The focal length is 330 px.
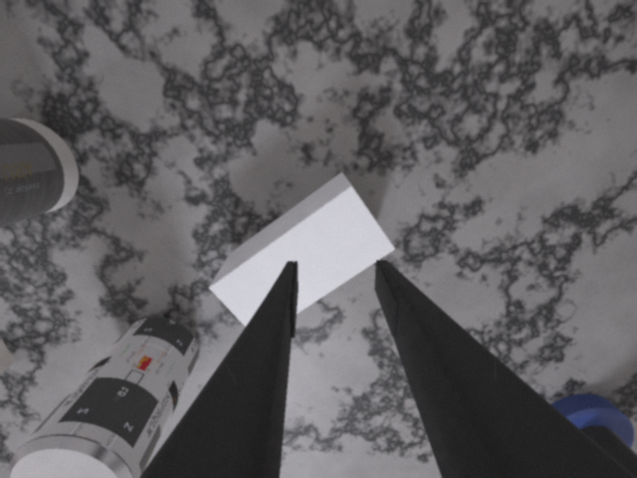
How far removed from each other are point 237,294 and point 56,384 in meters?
0.23

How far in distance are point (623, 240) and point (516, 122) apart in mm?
140

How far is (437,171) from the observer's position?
0.25 metres

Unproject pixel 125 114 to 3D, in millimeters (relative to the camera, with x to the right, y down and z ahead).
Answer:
(-135, -87, 233)

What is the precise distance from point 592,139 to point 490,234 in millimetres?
98

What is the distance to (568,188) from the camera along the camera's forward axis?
25.7 cm

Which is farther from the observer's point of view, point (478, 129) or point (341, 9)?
point (478, 129)

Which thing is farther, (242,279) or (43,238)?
(43,238)

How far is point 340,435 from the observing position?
0.33 m

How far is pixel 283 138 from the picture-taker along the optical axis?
0.789 feet

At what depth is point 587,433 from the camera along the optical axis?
0.998ft

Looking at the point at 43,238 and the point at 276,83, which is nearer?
the point at 276,83

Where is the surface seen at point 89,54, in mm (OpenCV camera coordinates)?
(-152, -122, 221)

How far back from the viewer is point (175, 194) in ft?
0.82

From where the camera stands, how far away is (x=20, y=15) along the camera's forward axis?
0.21m

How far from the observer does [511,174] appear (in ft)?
0.83

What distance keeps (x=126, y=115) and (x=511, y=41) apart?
268 mm
